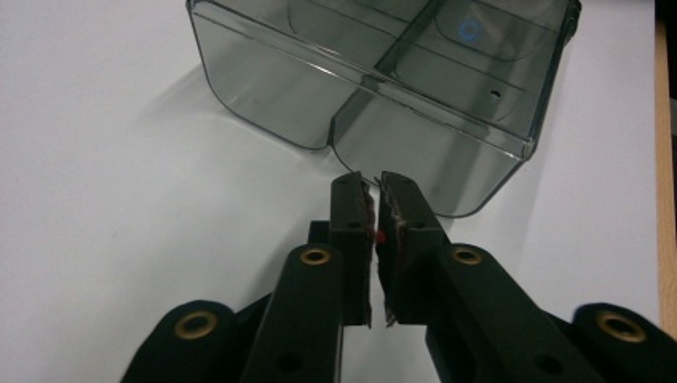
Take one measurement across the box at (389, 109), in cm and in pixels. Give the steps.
Real size ~ 11.9 cm
Opposite edges: (229, 109), (545, 109)
Apparent size = 545 - 229 = 316 px
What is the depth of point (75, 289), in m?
0.106
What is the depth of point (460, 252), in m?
0.072
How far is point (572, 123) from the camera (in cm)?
17.7
